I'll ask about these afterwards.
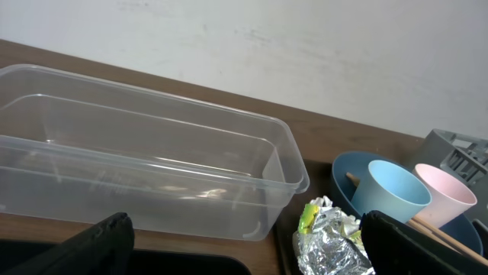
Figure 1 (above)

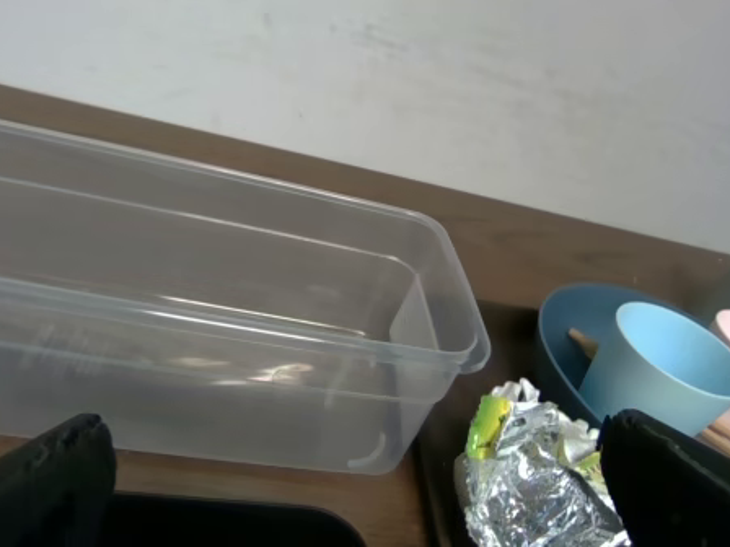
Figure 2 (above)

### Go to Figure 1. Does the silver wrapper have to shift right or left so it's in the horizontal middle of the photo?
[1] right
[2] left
[2]

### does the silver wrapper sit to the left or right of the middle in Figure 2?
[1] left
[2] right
[2]

